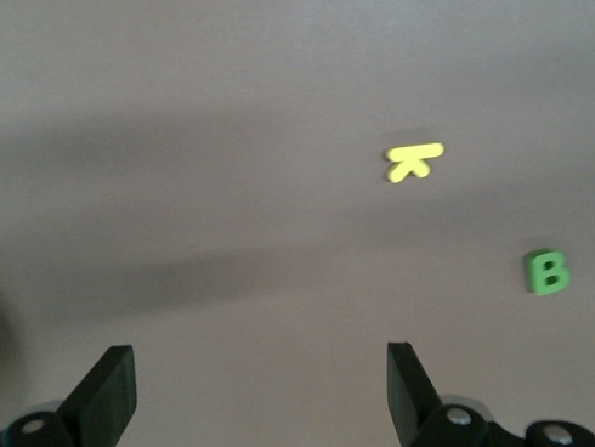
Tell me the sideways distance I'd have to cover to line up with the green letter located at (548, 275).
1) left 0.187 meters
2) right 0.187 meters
2

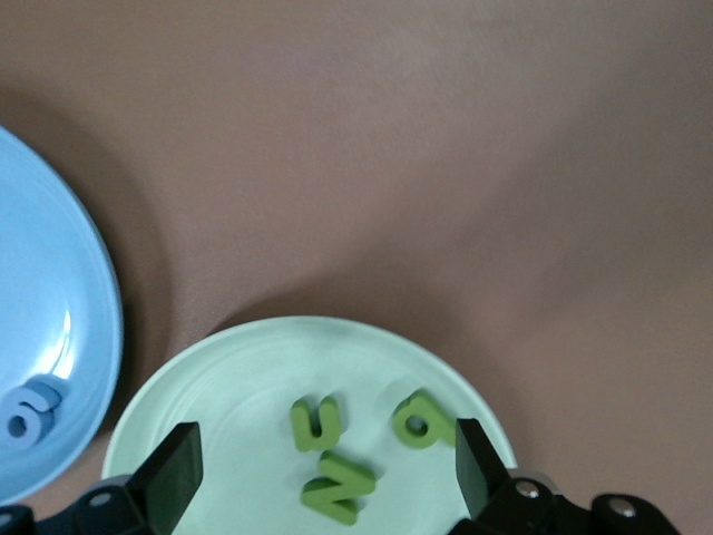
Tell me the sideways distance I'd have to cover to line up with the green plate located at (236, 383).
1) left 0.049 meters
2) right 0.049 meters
1

